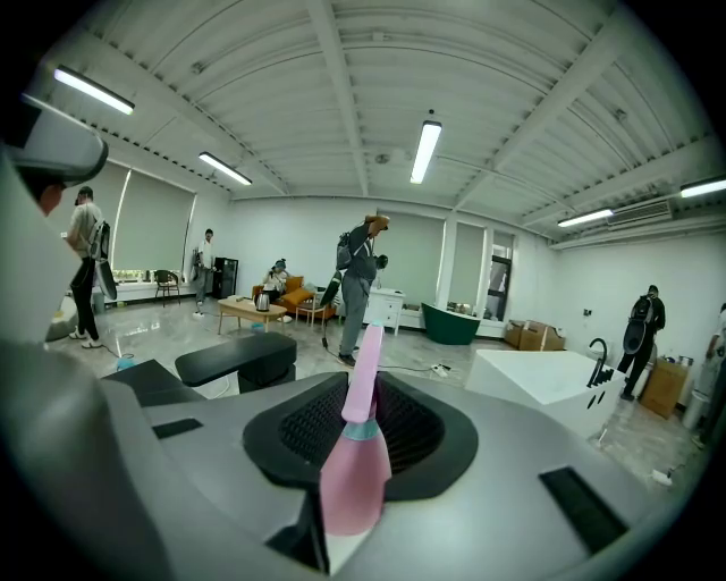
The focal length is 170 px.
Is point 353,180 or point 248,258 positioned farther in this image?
point 248,258

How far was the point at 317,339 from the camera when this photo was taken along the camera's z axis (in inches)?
95.41

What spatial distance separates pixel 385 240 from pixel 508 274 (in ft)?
10.64

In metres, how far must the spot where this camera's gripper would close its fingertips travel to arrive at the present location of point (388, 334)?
3.23

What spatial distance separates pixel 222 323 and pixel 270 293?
1.04 metres

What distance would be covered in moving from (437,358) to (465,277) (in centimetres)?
218.8

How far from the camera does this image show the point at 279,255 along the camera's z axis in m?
3.75

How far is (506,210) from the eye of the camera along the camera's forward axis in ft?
9.58

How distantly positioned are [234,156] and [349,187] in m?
2.33

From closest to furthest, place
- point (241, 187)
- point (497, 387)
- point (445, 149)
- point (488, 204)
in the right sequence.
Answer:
1. point (497, 387)
2. point (445, 149)
3. point (488, 204)
4. point (241, 187)

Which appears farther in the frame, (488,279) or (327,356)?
(488,279)

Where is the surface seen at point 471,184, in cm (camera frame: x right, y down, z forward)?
(184.3, -180.5, 239.1)

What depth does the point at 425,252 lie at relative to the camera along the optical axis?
11.899ft

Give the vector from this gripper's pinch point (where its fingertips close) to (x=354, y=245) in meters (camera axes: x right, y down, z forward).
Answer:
(-0.088, -0.501, 1.611)

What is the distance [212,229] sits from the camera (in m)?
3.41

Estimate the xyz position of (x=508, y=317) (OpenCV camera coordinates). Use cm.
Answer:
(353.5, 67.6, 343.3)

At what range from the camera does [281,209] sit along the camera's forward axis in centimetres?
366.0

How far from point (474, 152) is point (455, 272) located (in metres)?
2.49

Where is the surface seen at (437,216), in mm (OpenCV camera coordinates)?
(1622, -1621, 3454)

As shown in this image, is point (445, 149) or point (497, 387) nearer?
point (497, 387)

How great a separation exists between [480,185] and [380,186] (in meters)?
1.90

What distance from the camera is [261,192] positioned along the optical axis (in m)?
3.54

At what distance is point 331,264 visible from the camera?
3.70m

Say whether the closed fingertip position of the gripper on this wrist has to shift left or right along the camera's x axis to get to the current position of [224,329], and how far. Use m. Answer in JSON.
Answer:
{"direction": "left", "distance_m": 2.025}

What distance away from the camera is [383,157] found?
183.1 cm

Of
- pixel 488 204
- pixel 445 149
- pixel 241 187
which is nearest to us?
pixel 445 149

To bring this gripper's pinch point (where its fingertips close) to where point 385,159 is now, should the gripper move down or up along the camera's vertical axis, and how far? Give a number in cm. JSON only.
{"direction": "up", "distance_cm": 170.1}
